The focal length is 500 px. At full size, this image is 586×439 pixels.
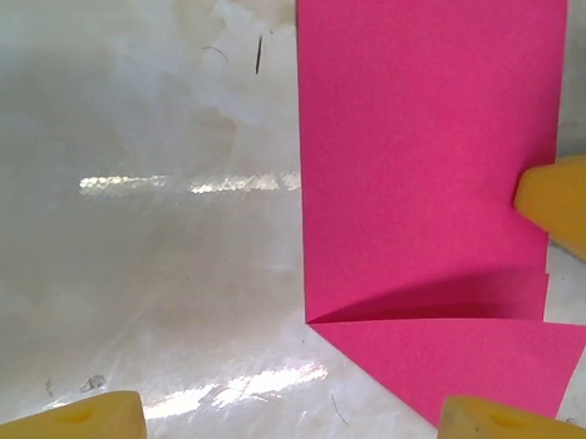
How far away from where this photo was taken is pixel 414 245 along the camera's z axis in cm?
16.5

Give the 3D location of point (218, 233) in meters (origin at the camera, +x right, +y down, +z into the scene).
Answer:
(-0.020, 0.004, 0.134)

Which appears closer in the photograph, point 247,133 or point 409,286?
point 247,133

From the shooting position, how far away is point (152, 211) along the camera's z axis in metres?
0.125

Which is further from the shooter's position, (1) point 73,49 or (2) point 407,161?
(2) point 407,161

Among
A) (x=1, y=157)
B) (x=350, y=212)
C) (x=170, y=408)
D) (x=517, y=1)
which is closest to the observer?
(x=1, y=157)

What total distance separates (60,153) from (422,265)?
4.54 inches

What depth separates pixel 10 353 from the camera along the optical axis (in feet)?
0.368

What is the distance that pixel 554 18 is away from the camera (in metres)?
0.192

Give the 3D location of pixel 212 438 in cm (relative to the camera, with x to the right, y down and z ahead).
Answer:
(-2.3, 6.3, 13.8)

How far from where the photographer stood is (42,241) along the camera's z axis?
0.114m

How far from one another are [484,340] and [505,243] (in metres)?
0.038

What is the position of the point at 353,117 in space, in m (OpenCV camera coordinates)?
(0.018, -0.031, 0.151)

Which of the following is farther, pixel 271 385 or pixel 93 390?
pixel 271 385

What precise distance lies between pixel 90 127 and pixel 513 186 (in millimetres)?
148

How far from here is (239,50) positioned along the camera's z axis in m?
0.133

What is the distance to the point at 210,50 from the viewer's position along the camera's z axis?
129 mm

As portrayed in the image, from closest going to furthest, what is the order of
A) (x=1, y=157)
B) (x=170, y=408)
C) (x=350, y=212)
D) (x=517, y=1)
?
(x=1, y=157) → (x=170, y=408) → (x=350, y=212) → (x=517, y=1)

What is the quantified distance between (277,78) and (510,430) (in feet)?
0.340

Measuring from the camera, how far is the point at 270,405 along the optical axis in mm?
146

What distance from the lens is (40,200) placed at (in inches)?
4.44

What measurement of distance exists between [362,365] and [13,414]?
10.1cm
